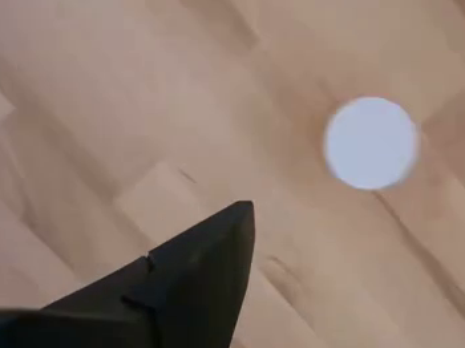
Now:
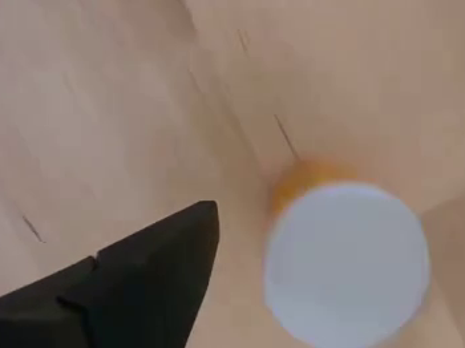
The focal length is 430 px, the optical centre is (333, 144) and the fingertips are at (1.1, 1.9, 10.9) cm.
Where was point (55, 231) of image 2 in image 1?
[202, 175]
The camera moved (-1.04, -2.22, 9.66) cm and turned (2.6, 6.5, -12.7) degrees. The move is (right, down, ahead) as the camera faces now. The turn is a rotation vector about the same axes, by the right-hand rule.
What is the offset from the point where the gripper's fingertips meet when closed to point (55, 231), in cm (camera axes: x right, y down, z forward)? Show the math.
In image 1: (202, 175)
Lens distortion: small
With the camera's turn undone = (202, 175) rotated by (-2.6, -6.5, 12.7) degrees = (140, 160)
Shift in x = 140 - 55 = 85 px
Pixels from centre = 140 - 333 = -193 px
Depth = (focal length * move right - pixels from centre * move ahead) / shift = (430 * (-1.04) - (-193) * 9.66) / 85 = (-447.2 - (-1864.38)) / 85 = 1417.18 / 85 = 16.7 cm
Right of the camera: about -11.0 cm
Down from the camera: about 3.4 cm
From the fingertips = (right, down, depth) - fingertips = (-11.0, 3.4, 16.7) - (1.1, 1.9, 10.9) = (-12.1, 1.5, 5.8) cm
Is that point where the fingertips would close? no
